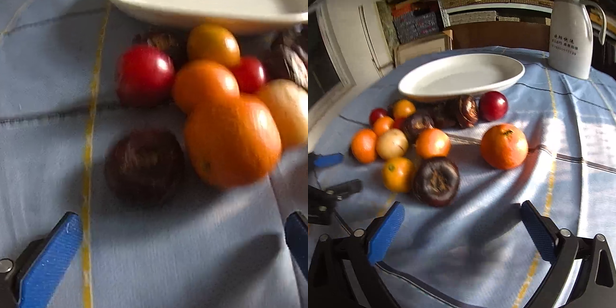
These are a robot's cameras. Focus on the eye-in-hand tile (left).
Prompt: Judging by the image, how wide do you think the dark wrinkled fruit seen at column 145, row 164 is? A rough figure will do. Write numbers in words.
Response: four centimetres

